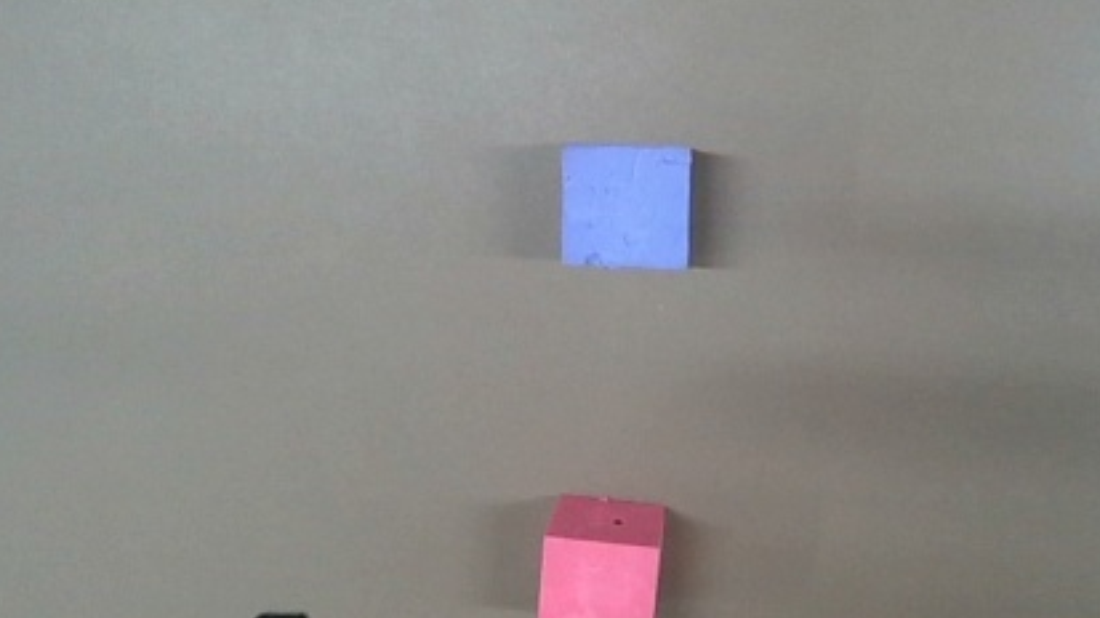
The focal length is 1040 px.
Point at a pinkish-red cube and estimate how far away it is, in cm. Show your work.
Location: (600, 539)
Edges: (541, 566), (657, 579)
Span in the image = sqrt((657 - 541)^2 + (579 - 566)^2) = 117 px
True span ≈ 6.0 cm
Distance from the camera = focal length * true span / span in the image = 1040 * 6.0 / 117 = 53.3 cm
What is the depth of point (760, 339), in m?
0.569
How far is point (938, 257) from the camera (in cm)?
55.9
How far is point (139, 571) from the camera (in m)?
0.601
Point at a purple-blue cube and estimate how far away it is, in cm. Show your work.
Location: (624, 193)
Edges: (563, 207), (691, 207)
Span in the image = 691 - 563 = 128 px
True span ≈ 6.2 cm
Distance from the camera = focal length * true span / span in the image = 1040 * 6.2 / 128 = 50.4 cm
